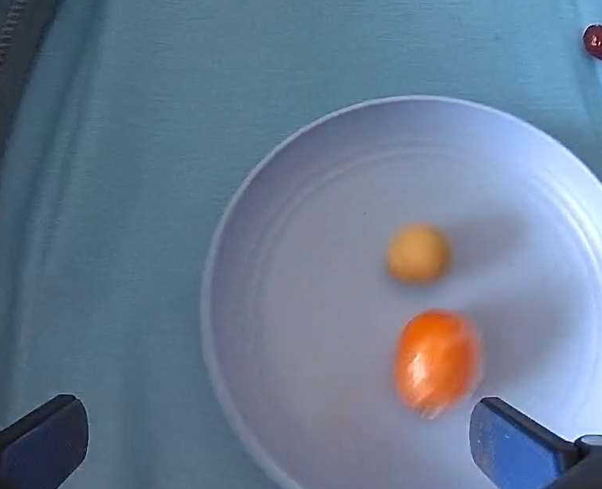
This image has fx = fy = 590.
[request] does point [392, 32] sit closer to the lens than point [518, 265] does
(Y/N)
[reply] N
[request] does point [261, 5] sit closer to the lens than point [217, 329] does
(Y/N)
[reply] N
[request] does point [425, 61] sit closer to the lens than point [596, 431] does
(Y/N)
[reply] N
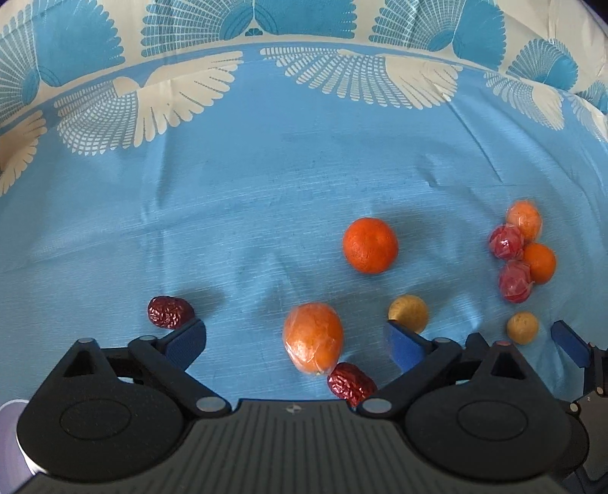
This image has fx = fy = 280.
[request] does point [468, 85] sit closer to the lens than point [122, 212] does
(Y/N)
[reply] N
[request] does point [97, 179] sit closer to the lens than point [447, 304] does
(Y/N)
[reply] N
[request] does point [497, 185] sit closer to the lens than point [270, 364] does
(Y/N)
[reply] N
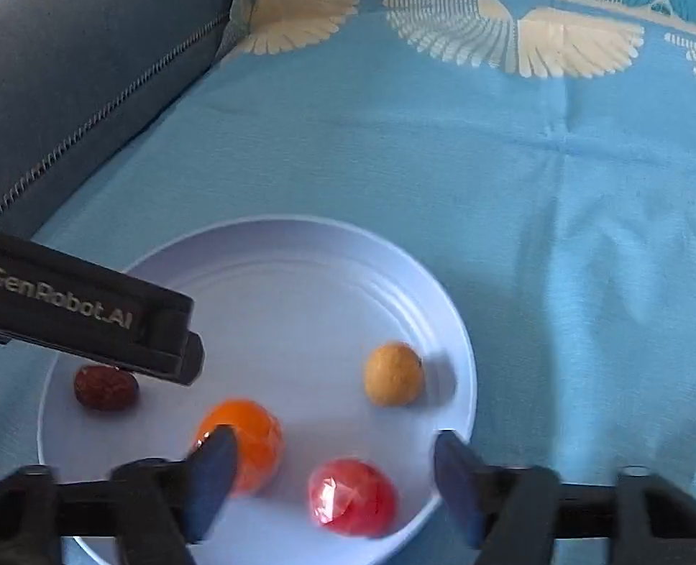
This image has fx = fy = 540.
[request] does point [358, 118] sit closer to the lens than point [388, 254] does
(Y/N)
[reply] N
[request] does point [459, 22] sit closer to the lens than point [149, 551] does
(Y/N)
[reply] N
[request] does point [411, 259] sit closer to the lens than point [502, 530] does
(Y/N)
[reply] N
